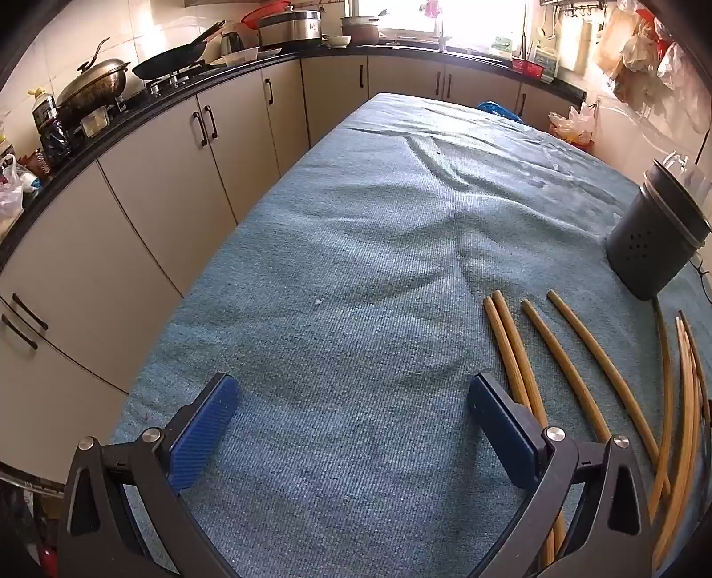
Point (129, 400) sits 0.099 m from the camera.
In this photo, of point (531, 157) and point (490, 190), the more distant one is point (531, 157).
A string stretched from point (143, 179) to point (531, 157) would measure 0.850 m.
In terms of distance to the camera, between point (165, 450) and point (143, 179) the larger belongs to point (143, 179).
